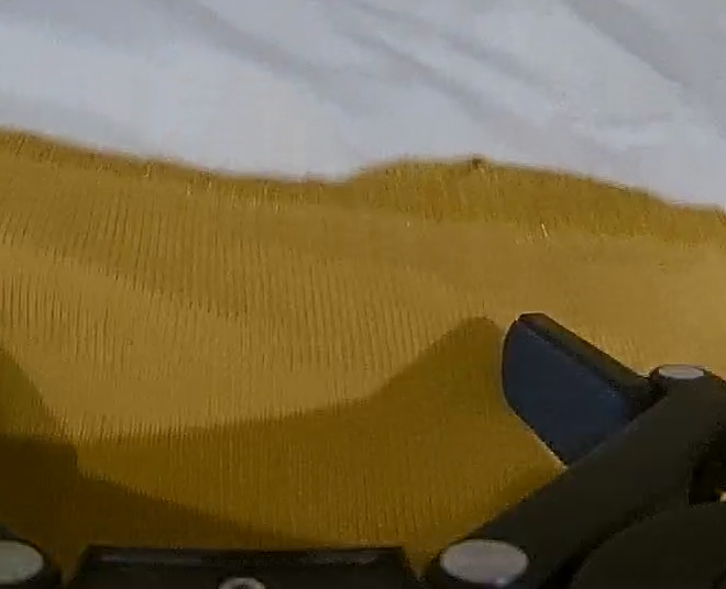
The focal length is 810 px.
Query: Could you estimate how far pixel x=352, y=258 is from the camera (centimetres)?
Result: Approximately 17.0 centimetres
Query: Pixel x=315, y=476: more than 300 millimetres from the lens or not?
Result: No
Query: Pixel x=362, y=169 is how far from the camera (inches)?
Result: Approximately 7.5 inches
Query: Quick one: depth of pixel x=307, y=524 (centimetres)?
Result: Approximately 13.6 centimetres
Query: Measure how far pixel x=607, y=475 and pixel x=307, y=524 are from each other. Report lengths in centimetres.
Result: Approximately 7.1 centimetres
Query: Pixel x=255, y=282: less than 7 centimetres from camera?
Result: No
